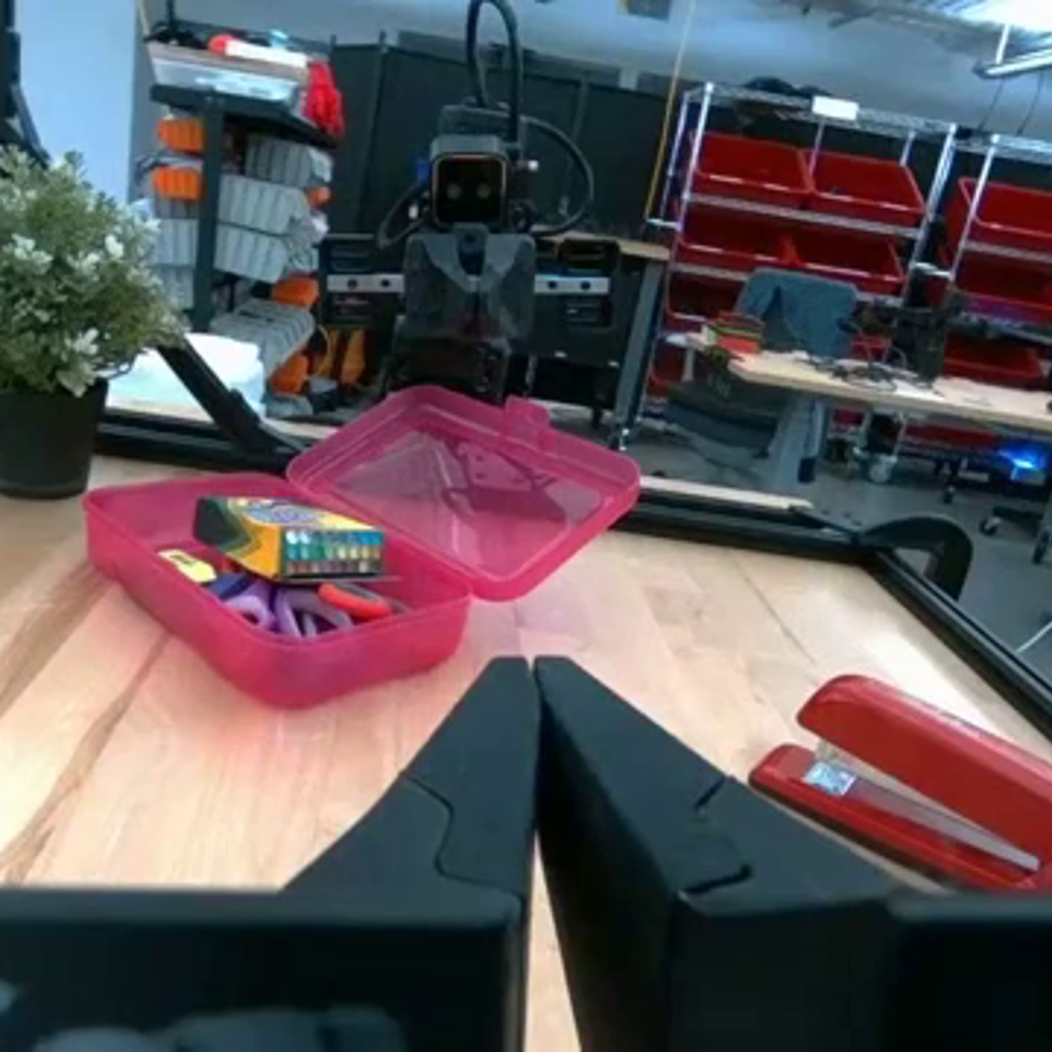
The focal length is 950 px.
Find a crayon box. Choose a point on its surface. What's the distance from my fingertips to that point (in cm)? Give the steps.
Where the fingertips would meet: pixel (523, 688), depth ≈ 10.9 cm
Crayon box: pixel (290, 539), depth ≈ 50.1 cm
Ahead = object depth - fingertip depth = 50.1 - 10.9 = 39.2 cm
Right of the fingertips ≈ -8.5 cm
Down from the fingertips ≈ -1.2 cm
Distance = √(ahead² + right² + down²) = √(39.2² + (-8.5)² + (-1.2)²) = 40.1 cm
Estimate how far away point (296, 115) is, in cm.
259.5
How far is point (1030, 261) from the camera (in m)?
3.72
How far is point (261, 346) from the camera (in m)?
2.74
